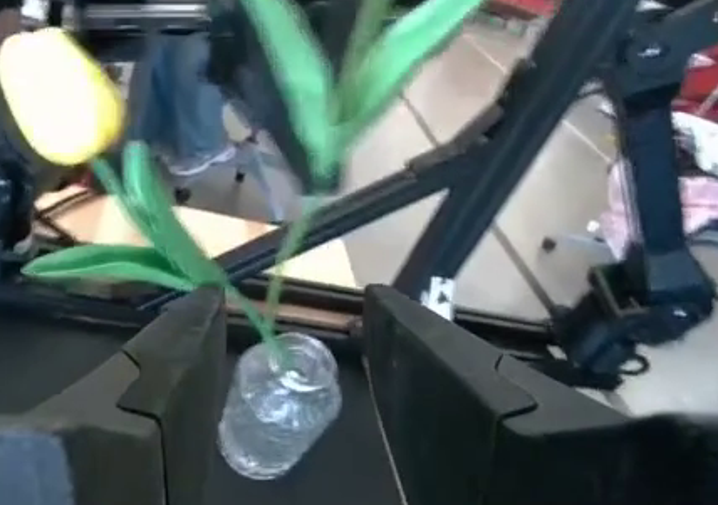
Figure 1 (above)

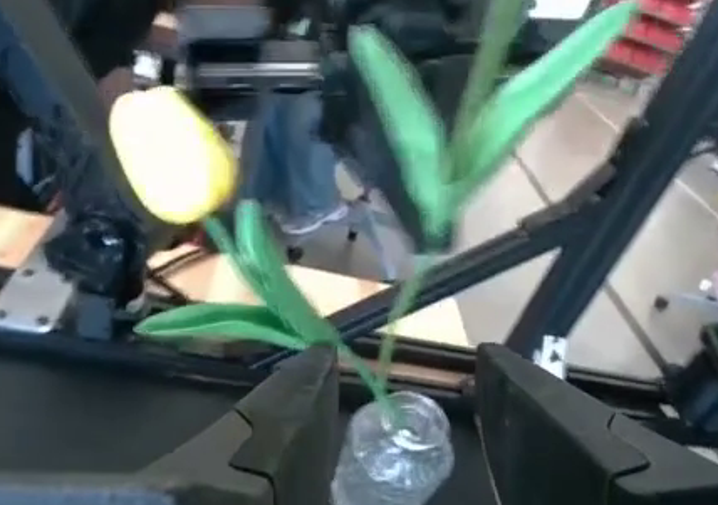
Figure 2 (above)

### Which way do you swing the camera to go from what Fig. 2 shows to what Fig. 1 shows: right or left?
right

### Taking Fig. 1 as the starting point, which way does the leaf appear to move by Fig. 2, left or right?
right

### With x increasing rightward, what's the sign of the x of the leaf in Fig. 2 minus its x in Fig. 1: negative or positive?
positive

